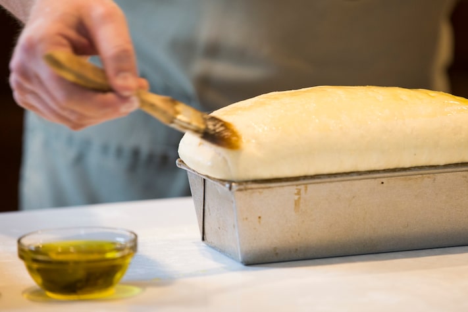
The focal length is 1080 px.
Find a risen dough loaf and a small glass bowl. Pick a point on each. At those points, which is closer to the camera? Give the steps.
Risen dough loaf: at (347, 133), depth: about 81.4 cm
Small glass bowl: at (78, 260), depth: about 72.3 cm
Comparison: 72.3 < 81.4
Closer: small glass bowl
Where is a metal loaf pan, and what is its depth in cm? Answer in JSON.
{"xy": [348, 210], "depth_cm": 82.3}
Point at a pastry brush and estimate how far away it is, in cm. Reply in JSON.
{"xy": [147, 101], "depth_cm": 75.4}
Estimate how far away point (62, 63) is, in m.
0.71
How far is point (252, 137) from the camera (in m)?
0.80
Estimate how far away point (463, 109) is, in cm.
85.6
